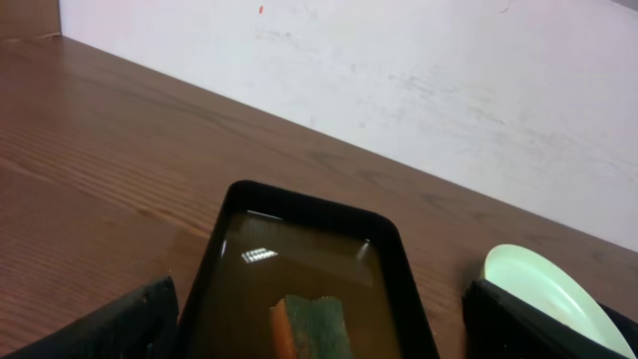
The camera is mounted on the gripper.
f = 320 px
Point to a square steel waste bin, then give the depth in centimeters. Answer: No square steel waste bin in view.
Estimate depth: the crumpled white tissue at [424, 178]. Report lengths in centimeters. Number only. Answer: Not in the image.
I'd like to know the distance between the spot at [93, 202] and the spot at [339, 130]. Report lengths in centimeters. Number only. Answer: 41.1
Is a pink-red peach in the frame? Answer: No.
